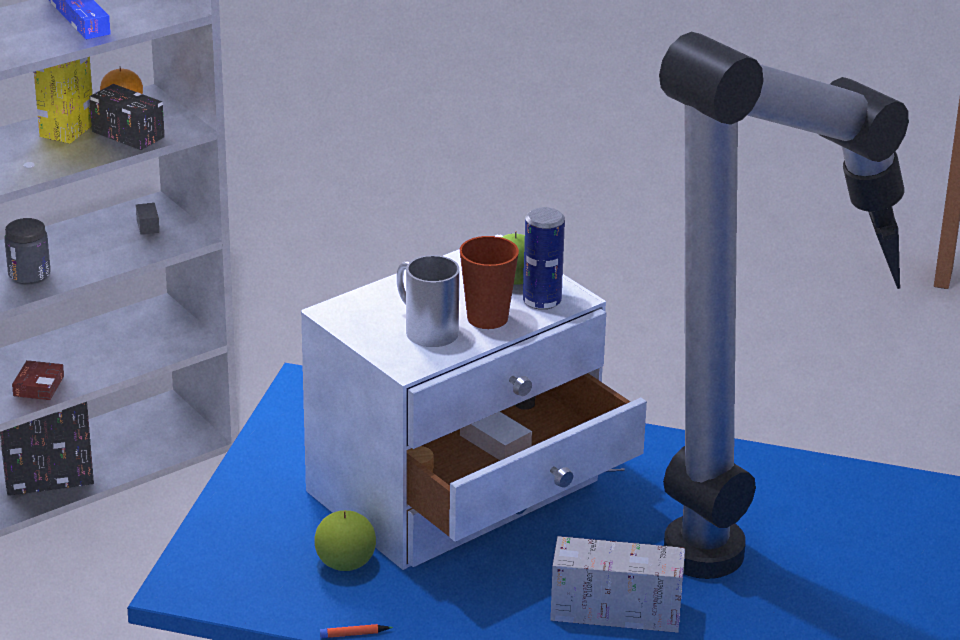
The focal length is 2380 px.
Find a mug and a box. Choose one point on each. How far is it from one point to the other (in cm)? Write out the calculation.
Mug: at (430, 299), depth ≈ 310.6 cm
Box: at (617, 584), depth ≈ 308.9 cm
Gap in the image plane ≈ 44.3 cm
Depth gap = 310.6 - 308.9 = 1.7 cm
Straight-line distance = sqrt(gap in the image plane^2 + depth gap^2) = sqrt(44.3^2 + 1.7^2) = 44.3 cm
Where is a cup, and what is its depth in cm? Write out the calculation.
Location: (488, 279)
Edge pixels: (489, 236), (489, 328)
Size in the image = 328 - 236 = 92 px
Actual size ≈ 12.3 cm
Depth = focal length * actual size / size in the image = 2380 * 12.3 / 92 = 318.2 cm
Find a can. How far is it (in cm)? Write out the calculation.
Location: (543, 258)
Edge pixels: (541, 309), (545, 207)
Size in the image = sqrt((545 - 541)^2 + (309 - 207)^2) = 102 px
Actual size ≈ 14.1 cm
Depth = focal length * actual size / size in the image = 2380 * 14.1 / 102 = 329.0 cm
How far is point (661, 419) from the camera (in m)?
4.93
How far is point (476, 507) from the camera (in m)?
3.10
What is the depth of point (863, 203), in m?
3.17
